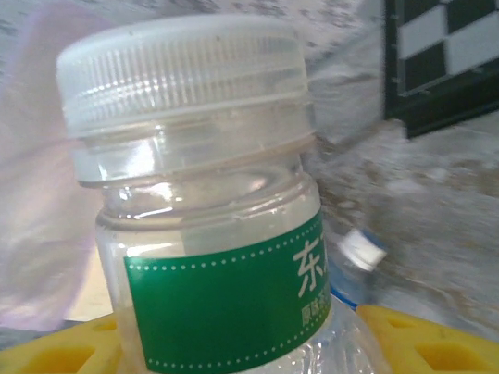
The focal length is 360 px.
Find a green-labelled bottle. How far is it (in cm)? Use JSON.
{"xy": [223, 308], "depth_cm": 6.0}
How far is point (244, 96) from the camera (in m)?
0.063
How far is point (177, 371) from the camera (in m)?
0.062
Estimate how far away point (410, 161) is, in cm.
33.1
